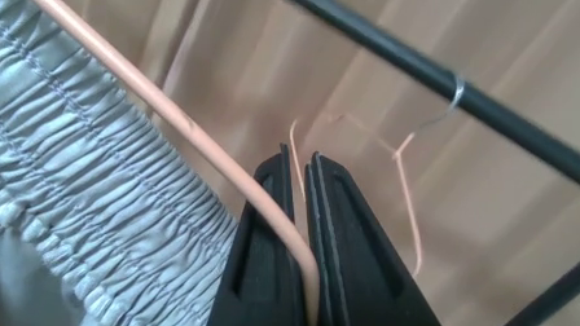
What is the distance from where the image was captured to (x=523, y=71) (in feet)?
1.836

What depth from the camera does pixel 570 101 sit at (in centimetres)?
55.4

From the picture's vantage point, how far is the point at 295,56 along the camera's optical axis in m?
0.640

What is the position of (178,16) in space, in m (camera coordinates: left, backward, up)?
(0.179, -0.672, 0.234)

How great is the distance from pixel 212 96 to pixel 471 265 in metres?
0.507

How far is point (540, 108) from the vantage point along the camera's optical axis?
22.42 inches

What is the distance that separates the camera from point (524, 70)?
55.8 centimetres

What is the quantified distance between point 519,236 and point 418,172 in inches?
7.03

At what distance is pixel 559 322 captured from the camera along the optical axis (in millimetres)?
679

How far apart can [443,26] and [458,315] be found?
0.477 meters

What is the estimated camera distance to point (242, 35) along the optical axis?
25.67 inches

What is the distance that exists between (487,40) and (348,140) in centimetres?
23.0

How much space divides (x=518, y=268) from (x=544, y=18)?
1.213ft

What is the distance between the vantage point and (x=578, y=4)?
20.18 inches

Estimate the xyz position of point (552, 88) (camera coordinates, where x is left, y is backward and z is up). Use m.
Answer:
(-0.335, -0.556, 0.095)

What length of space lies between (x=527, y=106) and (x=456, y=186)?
0.477 ft

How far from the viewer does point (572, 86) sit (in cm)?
54.7

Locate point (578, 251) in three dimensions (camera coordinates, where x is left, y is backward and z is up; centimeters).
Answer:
(-42.7, -63.0, -13.2)
